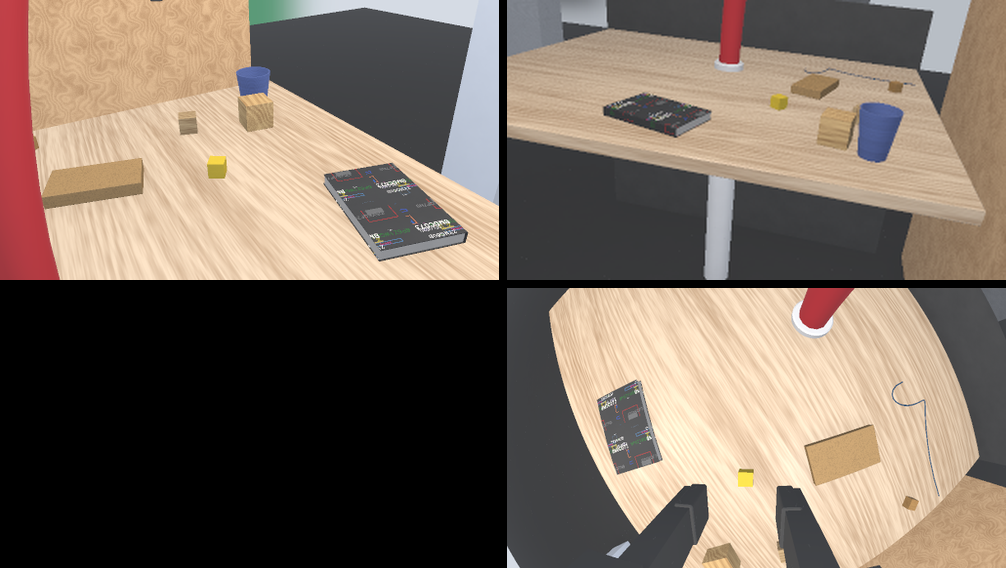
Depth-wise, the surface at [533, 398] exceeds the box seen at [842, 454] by 84 centimeters.
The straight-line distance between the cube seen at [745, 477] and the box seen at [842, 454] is 20 centimeters.
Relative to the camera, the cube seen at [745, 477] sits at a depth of 41 centimeters.
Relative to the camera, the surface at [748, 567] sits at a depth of 45 centimeters.
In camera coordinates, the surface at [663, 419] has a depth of 43 centimeters.
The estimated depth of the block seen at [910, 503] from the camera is 41 centimeters.
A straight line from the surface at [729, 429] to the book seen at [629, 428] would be 22 centimeters long.
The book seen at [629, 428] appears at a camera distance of 41 centimeters.
